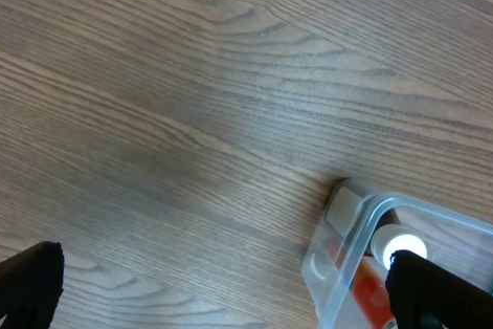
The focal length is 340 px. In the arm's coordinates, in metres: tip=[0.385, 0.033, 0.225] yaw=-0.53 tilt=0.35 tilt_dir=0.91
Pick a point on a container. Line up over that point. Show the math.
Container: pixel (470, 245)
Where the gripper would land: (211, 150)
Offset right in the picture ≈ 0.267 m
Offset up in the picture ≈ -0.097 m
Picture right, in the arm's axes = (cos(yaw), sin(yaw)) = (cos(-0.53), sin(-0.53)) = (0.863, -0.506)
Picture up, in the arm's axes = (-sin(yaw), cos(yaw)) = (0.506, 0.863)
Move = offset right × picture right + offset up × picture up = 0.267 × (0.863, -0.506) + (-0.097) × (0.506, 0.863) = (0.181, -0.219) m
Target = tip + move = (0.385, 0.033) + (0.181, -0.219) = (0.566, -0.186) m
Length of the move = √(0.181² + (-0.219)²) = 0.284 m
Already lined up (within 0.02 m)? 0.284 ≥ 0.02, so no
